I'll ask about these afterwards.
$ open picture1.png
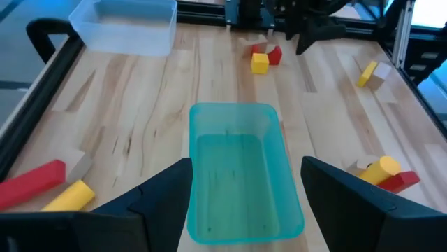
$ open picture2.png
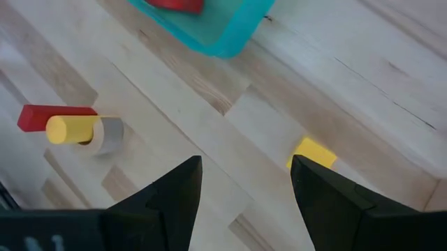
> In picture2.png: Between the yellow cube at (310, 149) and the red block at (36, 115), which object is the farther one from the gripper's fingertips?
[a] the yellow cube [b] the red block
b
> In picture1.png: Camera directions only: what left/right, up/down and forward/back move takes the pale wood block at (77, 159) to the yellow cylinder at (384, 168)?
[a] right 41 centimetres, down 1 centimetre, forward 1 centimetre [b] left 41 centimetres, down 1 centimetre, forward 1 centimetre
a
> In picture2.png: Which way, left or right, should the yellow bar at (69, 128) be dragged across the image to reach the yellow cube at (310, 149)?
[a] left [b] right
b
